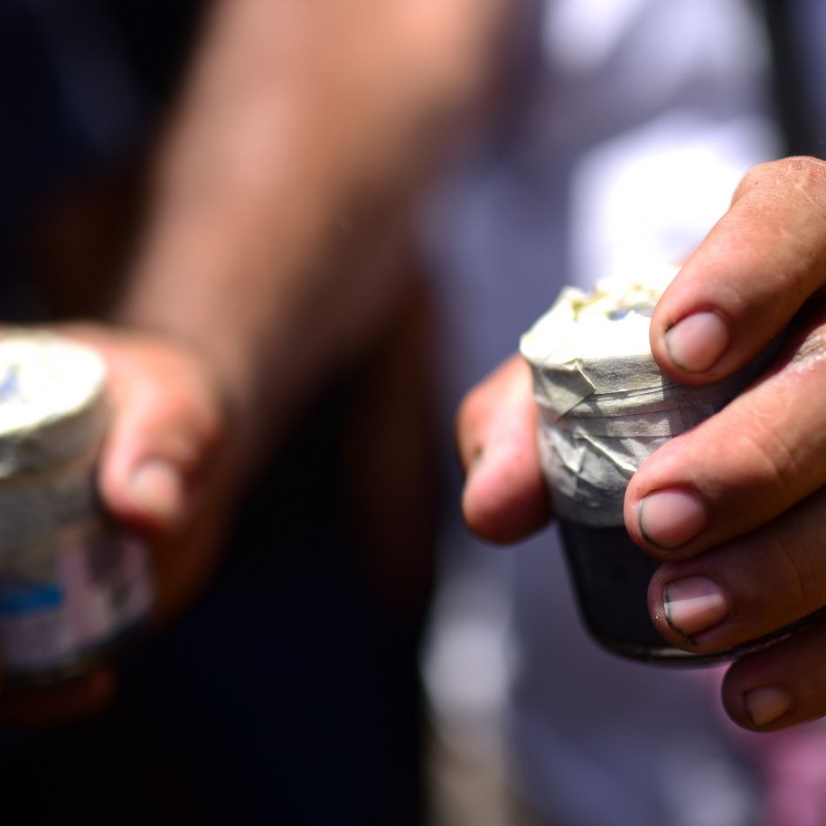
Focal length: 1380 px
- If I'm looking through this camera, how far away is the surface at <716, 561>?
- 240 millimeters
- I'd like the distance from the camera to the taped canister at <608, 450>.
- 252 millimeters
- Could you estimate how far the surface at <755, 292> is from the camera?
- 230 millimeters
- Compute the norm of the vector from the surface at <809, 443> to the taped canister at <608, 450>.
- 38 millimeters
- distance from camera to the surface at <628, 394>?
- 246 millimeters
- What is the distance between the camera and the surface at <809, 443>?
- 230 millimeters
